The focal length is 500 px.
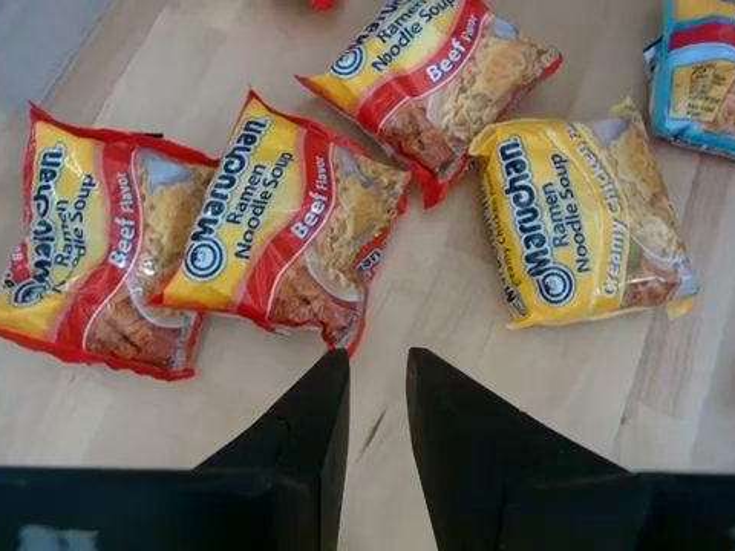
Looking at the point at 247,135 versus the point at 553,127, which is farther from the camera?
the point at 553,127

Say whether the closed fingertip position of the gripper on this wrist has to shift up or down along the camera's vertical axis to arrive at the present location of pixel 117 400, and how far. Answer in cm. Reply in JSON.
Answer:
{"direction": "down", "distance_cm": 5.2}

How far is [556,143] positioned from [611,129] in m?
0.036

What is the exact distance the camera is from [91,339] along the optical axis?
251 mm

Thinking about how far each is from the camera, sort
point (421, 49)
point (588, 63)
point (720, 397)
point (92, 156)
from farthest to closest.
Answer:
1. point (588, 63)
2. point (720, 397)
3. point (421, 49)
4. point (92, 156)

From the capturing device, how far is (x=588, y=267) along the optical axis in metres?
0.284

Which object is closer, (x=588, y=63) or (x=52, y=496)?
(x=52, y=496)

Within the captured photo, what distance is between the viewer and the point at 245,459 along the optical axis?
2.33 inches

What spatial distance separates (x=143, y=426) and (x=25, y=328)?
0.083m

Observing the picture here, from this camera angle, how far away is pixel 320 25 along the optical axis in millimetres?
339

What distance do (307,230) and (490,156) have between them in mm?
123

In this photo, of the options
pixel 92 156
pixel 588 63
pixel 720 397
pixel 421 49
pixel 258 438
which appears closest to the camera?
pixel 258 438

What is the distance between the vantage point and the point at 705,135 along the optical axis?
0.337m

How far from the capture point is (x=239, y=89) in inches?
12.64

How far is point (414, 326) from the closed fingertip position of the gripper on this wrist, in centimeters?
19.8

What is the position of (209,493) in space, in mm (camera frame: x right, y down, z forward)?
(-11, 16, 34)

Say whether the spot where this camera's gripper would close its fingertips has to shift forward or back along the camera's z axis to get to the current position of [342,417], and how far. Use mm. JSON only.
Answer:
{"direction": "back", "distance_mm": 32}

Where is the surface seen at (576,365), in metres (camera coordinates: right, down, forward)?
(0.128, 0.055, 0.315)

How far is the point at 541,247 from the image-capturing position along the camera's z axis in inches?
11.26

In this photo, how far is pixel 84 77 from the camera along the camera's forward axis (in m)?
0.308

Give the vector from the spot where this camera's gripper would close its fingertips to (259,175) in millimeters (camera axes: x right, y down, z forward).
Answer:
(-59, -73, 148)

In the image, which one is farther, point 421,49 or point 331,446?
point 421,49

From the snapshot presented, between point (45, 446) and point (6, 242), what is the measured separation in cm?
12.3

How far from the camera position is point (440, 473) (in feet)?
0.274

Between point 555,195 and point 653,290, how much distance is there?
77mm

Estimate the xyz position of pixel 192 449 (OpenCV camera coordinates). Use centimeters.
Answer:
(-10.0, 9.9, 27.4)

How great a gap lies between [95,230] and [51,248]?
0.098 feet
